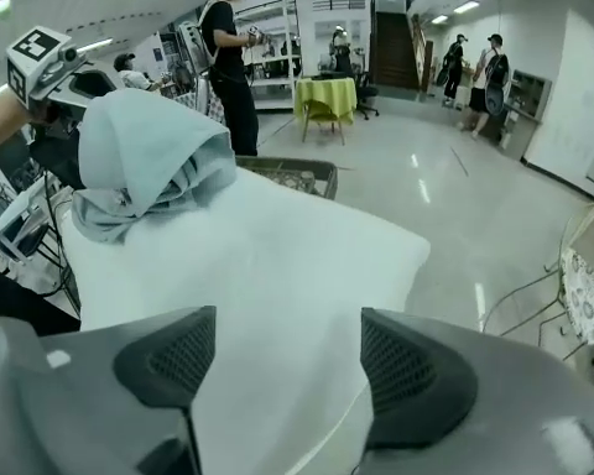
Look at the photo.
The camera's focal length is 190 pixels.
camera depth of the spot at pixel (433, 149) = 1.87 meters.
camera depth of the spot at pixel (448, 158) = 1.71 meters.
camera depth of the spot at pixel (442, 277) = 0.94 meters.
